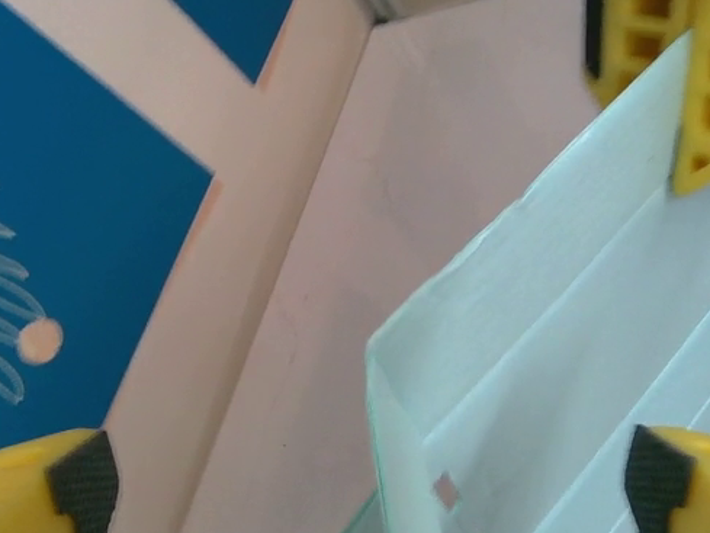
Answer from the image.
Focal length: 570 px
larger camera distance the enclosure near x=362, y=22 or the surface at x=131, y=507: enclosure near x=362, y=22
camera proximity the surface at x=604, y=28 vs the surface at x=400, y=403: surface at x=400, y=403
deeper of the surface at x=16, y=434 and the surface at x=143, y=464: surface at x=143, y=464
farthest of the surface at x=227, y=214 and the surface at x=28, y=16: surface at x=227, y=214
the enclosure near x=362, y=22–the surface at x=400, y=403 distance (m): 0.817
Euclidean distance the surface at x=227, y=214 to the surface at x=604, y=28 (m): 0.533
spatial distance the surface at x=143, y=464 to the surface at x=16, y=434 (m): 0.126
